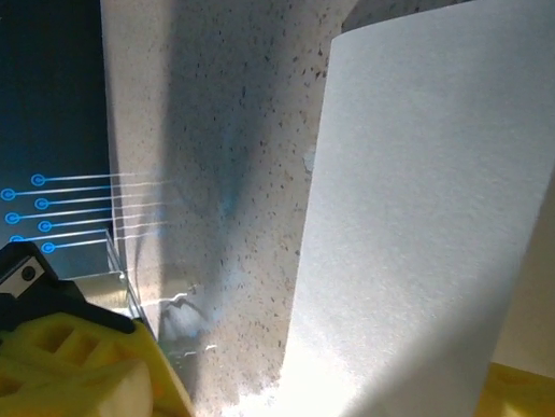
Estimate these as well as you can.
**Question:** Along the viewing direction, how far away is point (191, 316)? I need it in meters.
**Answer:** 0.33 m.

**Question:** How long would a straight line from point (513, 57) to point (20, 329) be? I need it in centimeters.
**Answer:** 15 cm.

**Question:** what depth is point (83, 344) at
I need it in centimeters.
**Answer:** 13 cm.

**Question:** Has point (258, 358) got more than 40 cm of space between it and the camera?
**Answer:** Nope.

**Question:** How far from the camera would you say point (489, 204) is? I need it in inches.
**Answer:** 3 in.

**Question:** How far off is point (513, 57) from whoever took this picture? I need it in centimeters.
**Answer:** 8 cm.

